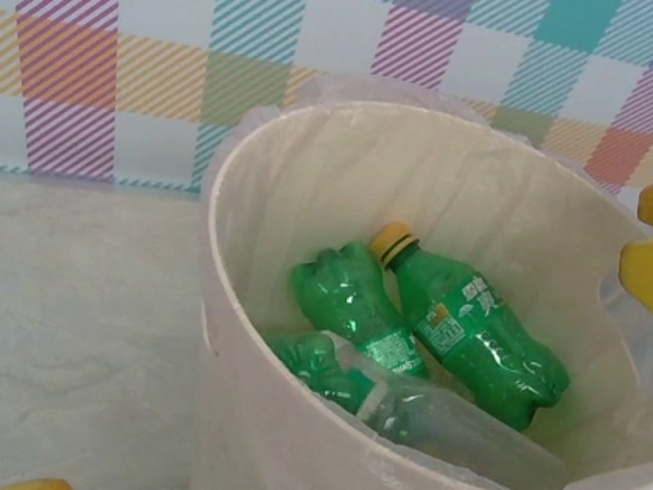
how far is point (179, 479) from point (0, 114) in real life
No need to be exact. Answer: 0.43 m.
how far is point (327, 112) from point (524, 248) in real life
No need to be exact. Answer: 0.17 m.
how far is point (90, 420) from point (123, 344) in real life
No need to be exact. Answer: 0.08 m.
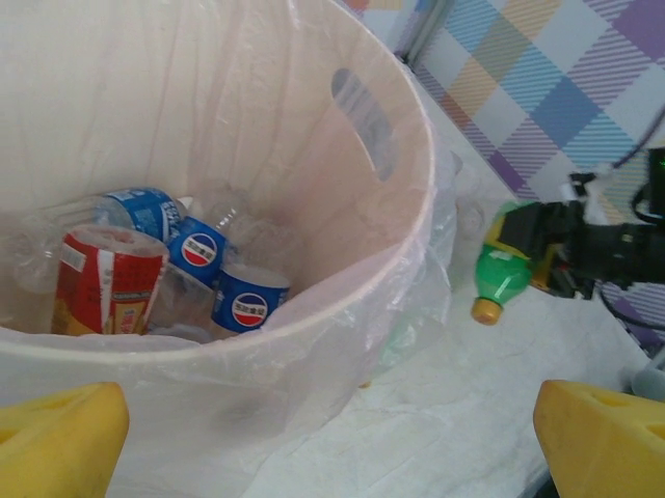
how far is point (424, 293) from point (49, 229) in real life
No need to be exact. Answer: 0.27 m.
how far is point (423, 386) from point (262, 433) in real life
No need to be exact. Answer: 0.37 m.
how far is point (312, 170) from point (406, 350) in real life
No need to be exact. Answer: 0.17 m.
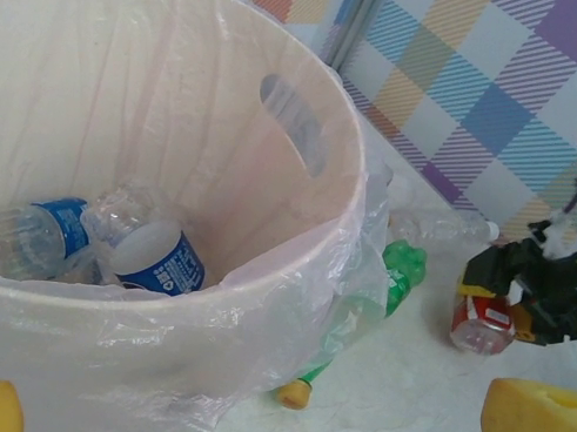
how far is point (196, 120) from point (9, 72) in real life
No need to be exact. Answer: 0.14 m.
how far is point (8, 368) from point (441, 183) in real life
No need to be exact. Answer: 0.86 m.
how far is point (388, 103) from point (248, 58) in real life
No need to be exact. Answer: 0.67 m.
